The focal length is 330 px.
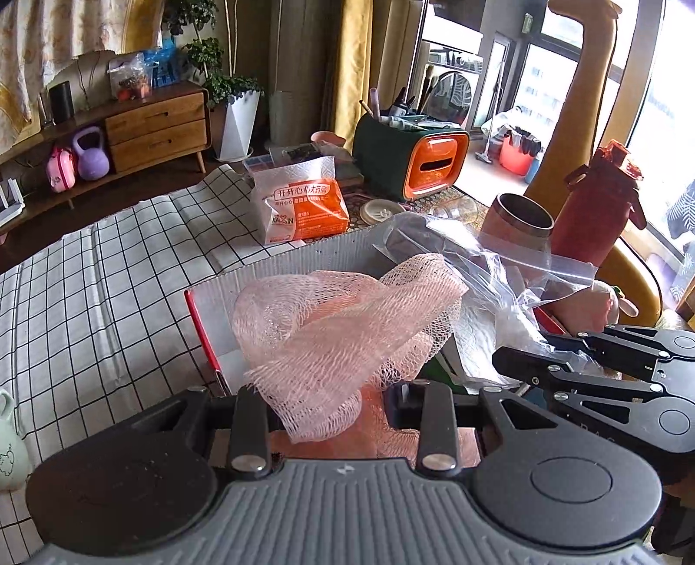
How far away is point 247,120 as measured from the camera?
4.867ft

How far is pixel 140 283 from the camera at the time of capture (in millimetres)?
367

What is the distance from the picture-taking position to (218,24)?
111.2cm

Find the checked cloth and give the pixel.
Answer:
[109, 281]

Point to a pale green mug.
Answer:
(11, 443)

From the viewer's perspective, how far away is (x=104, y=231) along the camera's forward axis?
0.431m

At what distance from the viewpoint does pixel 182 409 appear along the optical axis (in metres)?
0.079

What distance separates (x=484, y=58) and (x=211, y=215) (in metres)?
2.255

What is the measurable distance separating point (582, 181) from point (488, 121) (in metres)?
2.410

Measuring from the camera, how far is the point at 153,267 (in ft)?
1.266

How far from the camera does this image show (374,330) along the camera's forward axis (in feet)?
0.359

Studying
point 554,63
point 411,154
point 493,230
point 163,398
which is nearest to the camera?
point 163,398

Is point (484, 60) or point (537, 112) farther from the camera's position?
point (537, 112)

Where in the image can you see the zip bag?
(486, 269)

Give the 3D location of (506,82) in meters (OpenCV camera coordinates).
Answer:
(1.327, -1.690, 2.035)

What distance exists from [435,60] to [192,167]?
1433 millimetres

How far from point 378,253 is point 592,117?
33.89 inches

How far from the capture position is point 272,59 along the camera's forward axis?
53.34 inches

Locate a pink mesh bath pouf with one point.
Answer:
[344,322]

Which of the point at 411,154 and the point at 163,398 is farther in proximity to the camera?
the point at 411,154

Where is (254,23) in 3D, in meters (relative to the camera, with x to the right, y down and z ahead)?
(-0.465, -1.355, 1.207)
